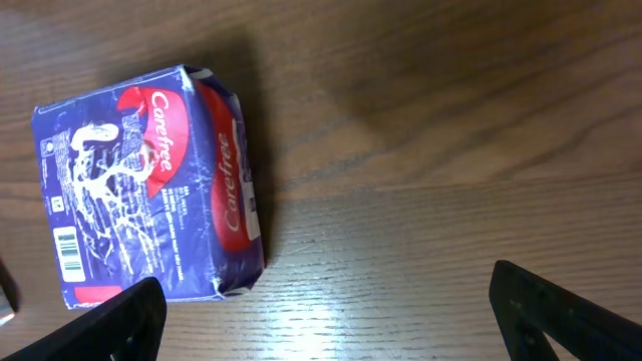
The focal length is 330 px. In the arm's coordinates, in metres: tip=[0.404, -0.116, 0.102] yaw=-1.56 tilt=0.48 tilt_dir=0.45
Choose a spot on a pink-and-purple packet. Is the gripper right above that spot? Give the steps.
Pink-and-purple packet: at (145, 176)
Where the gripper would land: (357, 235)
Error right in the image ≈ -0.105 m
Error up in the image ≈ 0.036 m
Image right, in the arm's axes = (cos(yaw), sin(yaw)) = (cos(-1.56), sin(-1.56)) = (0.011, -1.000)
Image up, in the arm's axes = (-sin(yaw), cos(yaw)) = (1.000, 0.011)
Move = error right × image right + error up × image up = -0.105 × (0.011, -1.000) + 0.036 × (1.000, 0.011) = (0.035, 0.105) m
New position = tip + move = (0.404, -0.116) + (0.035, 0.105) = (0.439, -0.011) m
Length of the move = √(0.035² + 0.105²) = 0.111 m
Lined up (within 0.02 m)? 0.111 ≥ 0.02, so no
